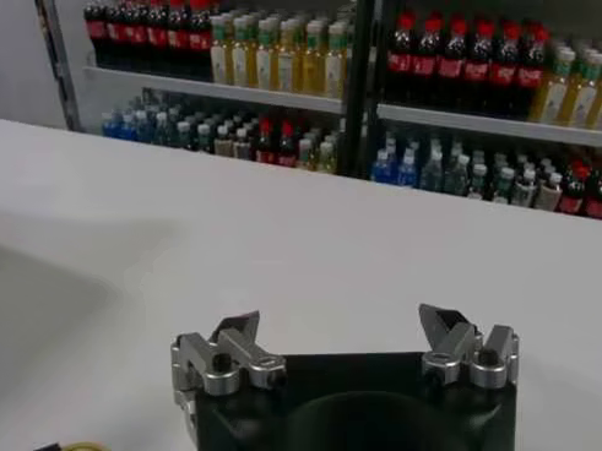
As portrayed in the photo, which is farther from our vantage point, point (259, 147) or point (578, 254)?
point (259, 147)

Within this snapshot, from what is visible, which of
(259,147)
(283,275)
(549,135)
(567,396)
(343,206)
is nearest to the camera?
(567,396)

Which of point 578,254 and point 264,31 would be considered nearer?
point 578,254

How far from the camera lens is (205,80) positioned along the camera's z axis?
4.349 feet

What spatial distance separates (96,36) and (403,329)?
1.461 metres

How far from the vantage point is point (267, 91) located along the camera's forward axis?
1266mm

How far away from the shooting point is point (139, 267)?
392 millimetres

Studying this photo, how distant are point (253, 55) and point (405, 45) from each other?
0.459 metres

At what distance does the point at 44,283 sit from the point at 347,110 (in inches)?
36.24

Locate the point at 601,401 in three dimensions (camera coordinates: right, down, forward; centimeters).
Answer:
(22.0, 12.9, 27.8)

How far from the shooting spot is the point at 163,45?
132.2cm

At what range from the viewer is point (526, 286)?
382mm

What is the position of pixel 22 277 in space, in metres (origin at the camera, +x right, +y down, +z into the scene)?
(-0.245, 0.046, 0.376)

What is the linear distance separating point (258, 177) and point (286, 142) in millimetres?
808

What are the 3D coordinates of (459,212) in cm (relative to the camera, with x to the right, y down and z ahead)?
(19.7, -1.6, 49.2)

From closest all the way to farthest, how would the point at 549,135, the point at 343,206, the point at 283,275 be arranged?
the point at 283,275 → the point at 343,206 → the point at 549,135

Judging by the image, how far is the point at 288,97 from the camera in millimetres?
1249

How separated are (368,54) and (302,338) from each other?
0.930m

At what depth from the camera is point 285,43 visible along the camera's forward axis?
1.221 metres

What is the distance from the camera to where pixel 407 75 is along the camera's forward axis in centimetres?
115.7

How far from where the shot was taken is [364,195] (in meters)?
0.523

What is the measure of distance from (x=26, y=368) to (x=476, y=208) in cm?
47.9

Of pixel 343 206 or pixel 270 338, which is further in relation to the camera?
pixel 343 206
